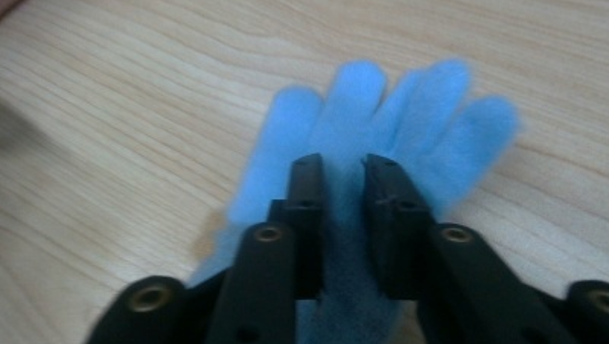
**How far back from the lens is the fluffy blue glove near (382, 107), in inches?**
4.5 inches

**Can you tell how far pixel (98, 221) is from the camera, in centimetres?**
12.6 centimetres

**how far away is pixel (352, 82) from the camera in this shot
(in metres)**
0.119 metres

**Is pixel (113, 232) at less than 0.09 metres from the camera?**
no

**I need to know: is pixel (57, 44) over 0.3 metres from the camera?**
no

